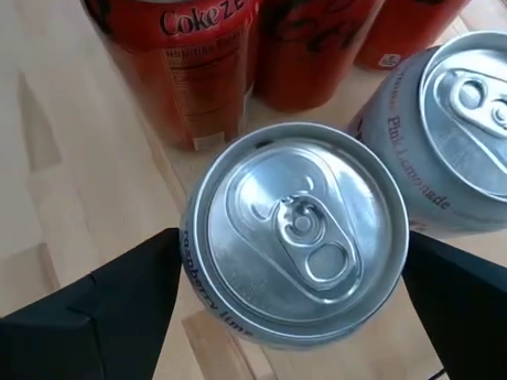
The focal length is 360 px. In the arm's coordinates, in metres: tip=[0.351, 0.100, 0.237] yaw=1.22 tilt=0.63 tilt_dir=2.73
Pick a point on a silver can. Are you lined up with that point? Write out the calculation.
Silver can: at (294, 234)
Where the gripper would land, going straight down: (300, 242)
Offset right in the image ≈ -0.004 m
Offset up in the image ≈ 0.000 m
Image right, in the arm's axes = (cos(yaw), sin(yaw)) = (cos(1.22), sin(1.22)) = (0.344, 0.939)
Image up, in the arm's axes = (-sin(yaw), cos(yaw)) = (-0.939, 0.344)
Move = offset right × image right + offset up × image up = -0.004 × (0.344, 0.939) + 0.000 × (-0.939, 0.344) = (-0.001, -0.004) m
Goal = tip + move = (0.351, 0.100) + (-0.001, -0.004) = (0.350, 0.096) m
Length of the move = √((-0.001)² + (-0.004)²) = 0.004 m
Lined up (within 0.02 m)? 0.004 < 0.02, so yes
